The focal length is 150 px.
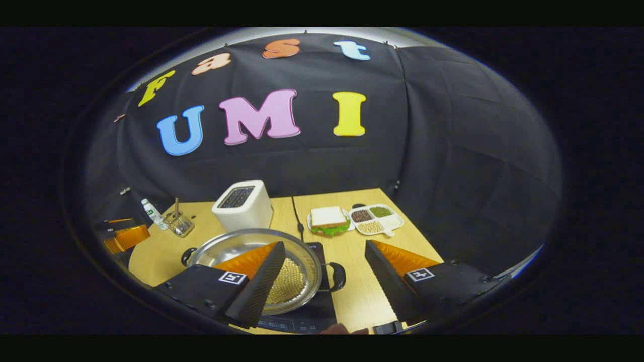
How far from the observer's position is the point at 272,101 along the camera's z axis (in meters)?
0.46

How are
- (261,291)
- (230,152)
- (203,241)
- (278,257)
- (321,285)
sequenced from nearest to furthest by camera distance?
(261,291)
(278,257)
(321,285)
(203,241)
(230,152)

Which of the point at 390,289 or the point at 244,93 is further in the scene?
the point at 244,93

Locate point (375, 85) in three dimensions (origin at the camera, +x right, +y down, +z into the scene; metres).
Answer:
(0.231, -0.536, 0.457)

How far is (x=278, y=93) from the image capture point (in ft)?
1.44

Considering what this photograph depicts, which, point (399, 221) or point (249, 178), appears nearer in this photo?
point (399, 221)

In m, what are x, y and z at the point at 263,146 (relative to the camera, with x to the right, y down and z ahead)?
(-0.239, -0.216, 0.562)

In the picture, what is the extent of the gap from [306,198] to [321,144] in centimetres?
25.9

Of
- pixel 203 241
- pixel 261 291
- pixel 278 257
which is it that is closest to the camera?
pixel 261 291

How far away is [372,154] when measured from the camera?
650 millimetres

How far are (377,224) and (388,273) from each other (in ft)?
1.22

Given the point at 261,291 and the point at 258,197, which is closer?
the point at 261,291

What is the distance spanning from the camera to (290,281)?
231mm

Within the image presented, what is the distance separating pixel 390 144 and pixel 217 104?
828 millimetres

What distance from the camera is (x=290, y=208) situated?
1.796 ft

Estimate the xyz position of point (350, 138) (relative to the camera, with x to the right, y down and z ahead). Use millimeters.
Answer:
(117, -260, 593)

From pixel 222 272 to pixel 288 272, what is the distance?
21.9 cm

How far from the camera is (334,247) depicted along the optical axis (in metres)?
0.36

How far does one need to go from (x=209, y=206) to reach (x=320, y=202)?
539mm

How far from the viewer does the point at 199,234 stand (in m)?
0.40

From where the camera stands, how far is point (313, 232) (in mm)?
417

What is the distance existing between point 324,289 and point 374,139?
2.140ft

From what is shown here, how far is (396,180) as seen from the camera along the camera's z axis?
75.6cm
